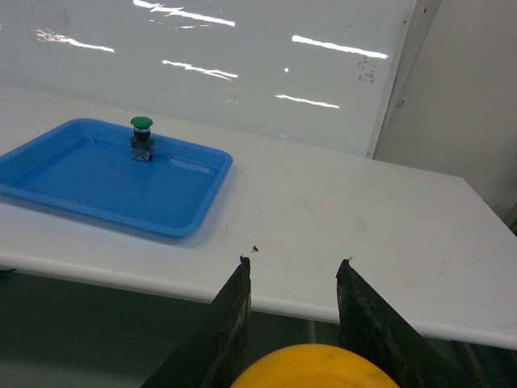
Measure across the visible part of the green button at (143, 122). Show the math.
Actual span ≈ 3.7 cm
Endpoints: (131, 122), (153, 122)
Apparent span = 153 − 131 = 22 px
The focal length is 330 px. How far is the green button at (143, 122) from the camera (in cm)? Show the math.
Distance = focal length × actual span / apparent span = 330 × 3.7 / 22 = 55.5 cm
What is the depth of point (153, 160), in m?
0.618
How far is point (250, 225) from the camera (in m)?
0.520
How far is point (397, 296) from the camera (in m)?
0.463
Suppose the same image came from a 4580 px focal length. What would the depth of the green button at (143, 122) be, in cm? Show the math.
Distance = focal length × actual span / apparent span = 4580 × 3.7 / 22 = 770.3 cm
